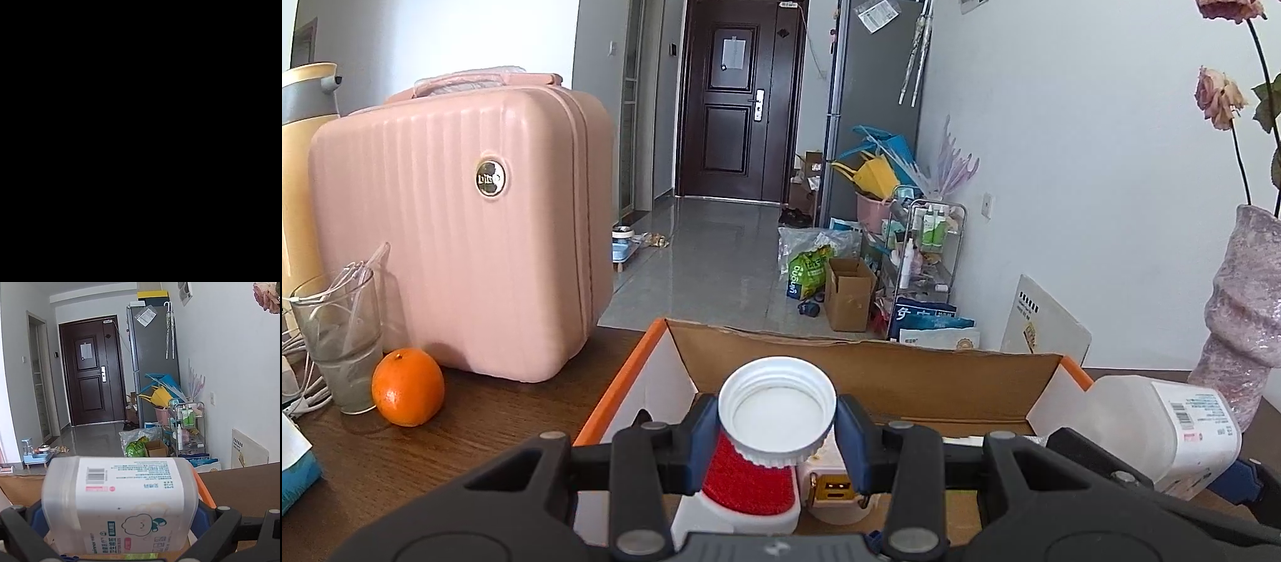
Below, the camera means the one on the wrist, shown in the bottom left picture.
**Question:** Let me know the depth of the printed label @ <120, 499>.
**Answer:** About 0.105 metres.

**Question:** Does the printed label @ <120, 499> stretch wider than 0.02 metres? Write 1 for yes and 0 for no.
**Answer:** 1

